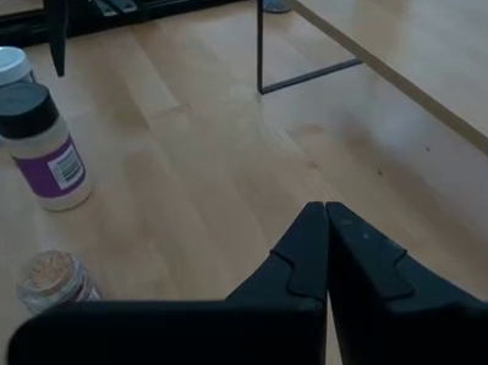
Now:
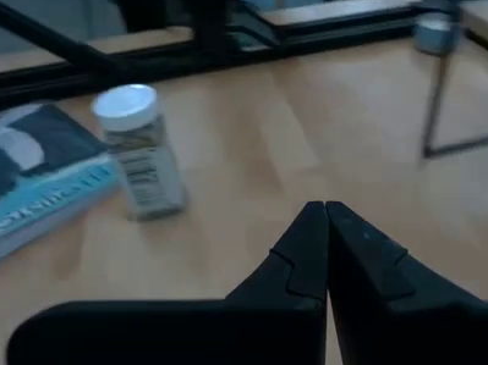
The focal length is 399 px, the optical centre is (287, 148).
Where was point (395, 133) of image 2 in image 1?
[239, 77]
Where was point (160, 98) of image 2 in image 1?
[29, 58]
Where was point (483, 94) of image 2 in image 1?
[308, 43]
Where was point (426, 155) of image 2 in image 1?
[261, 94]
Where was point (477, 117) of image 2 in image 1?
[302, 61]
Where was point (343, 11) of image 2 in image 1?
out of view
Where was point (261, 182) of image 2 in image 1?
[130, 124]
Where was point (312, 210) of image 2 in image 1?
on the gripper
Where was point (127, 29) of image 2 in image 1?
out of view
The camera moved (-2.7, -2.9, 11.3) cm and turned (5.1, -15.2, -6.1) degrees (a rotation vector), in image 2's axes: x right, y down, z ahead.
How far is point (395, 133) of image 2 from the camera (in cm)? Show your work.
Same point in image 1: (239, 77)
Lens distortion: small
With the camera's turn undone = (239, 77) rotated by (-5.1, 15.2, 6.1) degrees = (351, 114)
Parallax in x = 351 - 395 = -44 px
Pixels from centre = 351 - 287 = 64 px
Depth = (focal length * move right - pixels from centre * move ahead) / parallax = (399 * (-2.7) - 64 * 11.3) / (-44) = (-1077.3 - 723.2) / (-44) = -1800.5 / (-44) = 40.9 cm
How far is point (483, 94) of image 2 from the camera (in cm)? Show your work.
Same point in image 1: (308, 43)
Lens distortion: small
With the camera's turn undone = (308, 43) rotated by (-5.1, 15.2, 6.1) degrees = (426, 84)
Parallax in x = 426 - 483 = -57 px
Pixels from centre = 426 - 287 = 139 px
Depth = (focal length * move right - pixels from centre * move ahead) / parallax = (399 * (-2.7) - 139 * 11.3) / (-57) = (-1077.3 - 1570.7) / (-57) = -2648 / (-57) = 46.5 cm
